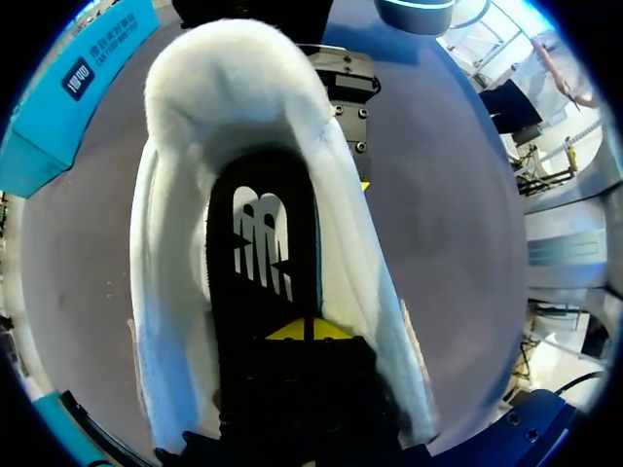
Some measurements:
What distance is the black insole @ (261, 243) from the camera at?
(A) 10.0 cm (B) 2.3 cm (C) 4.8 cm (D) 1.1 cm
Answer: A
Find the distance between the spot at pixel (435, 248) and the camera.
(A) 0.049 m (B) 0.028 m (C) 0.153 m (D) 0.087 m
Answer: C
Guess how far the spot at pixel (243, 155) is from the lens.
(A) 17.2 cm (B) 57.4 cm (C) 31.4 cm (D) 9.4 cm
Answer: D
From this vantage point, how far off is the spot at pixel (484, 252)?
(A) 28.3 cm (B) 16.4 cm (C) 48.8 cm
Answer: B
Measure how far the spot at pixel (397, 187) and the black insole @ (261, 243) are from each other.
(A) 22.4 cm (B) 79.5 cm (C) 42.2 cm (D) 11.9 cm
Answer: D
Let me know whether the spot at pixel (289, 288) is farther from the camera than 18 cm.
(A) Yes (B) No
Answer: B
